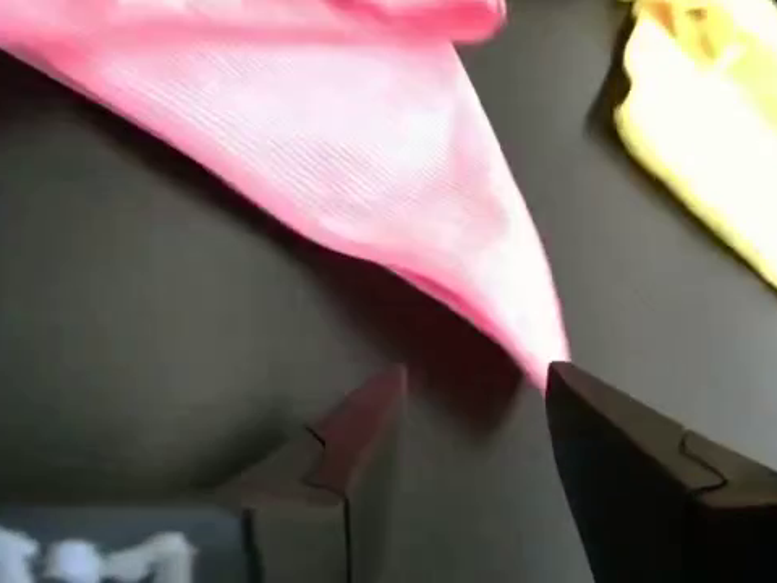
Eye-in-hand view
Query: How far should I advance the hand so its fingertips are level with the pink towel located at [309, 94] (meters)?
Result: 0.069 m
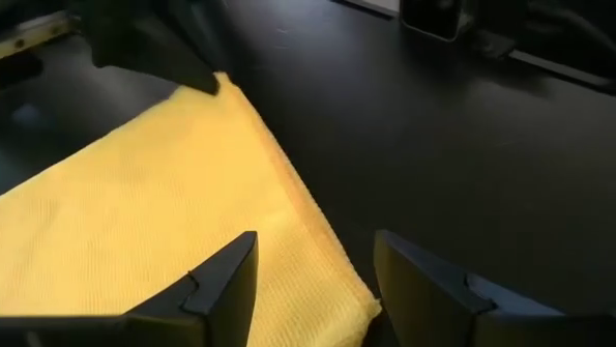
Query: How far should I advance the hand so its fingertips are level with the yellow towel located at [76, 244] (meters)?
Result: 0.072 m
